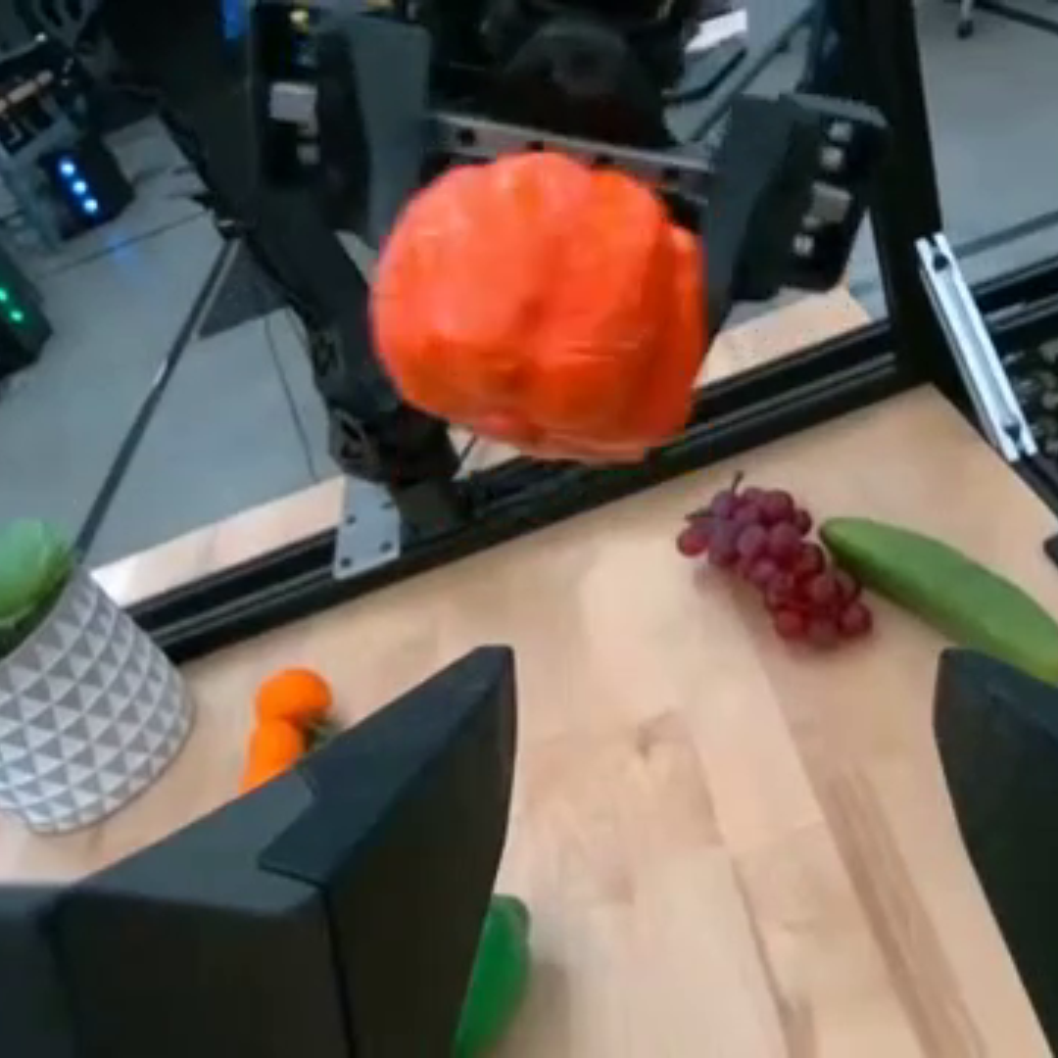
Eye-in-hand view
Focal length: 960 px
### If the robot clears objects from left to right in the image, which does it pick first, the cucumber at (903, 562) or the orange pepper at (536, 292)?
the orange pepper

### If you index the photo as a matrix with rows counted from the top, does the cucumber sit in an earlier row than the orange pepper at (536, 292)?
no

### If the image were flipped so that up becomes down, which side of the orange pepper at (536, 292) would the cucumber be on, left or right?
right

### With image rows numbered from the top starting at zero, is the row number of the cucumber smaller than that of the orange pepper at (536, 292)?
no

